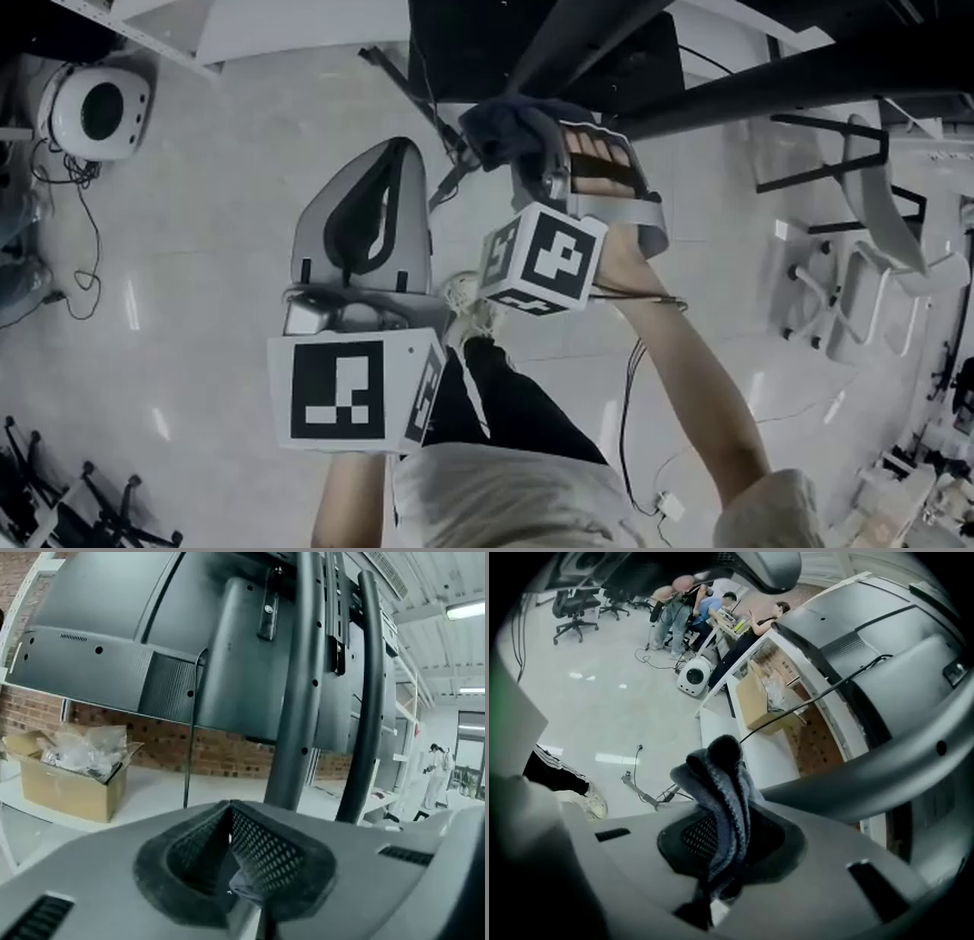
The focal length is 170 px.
shallower of the TV located at [136, 600] and point [205, 759]: TV located at [136, 600]
point [237, 671] compared to point [311, 708], nearer: point [311, 708]
nearer of point [185, 816] and point [248, 631]: point [185, 816]
point [216, 630] camera range (cm): 23.9
depth at point [215, 657] (cm): 23.8
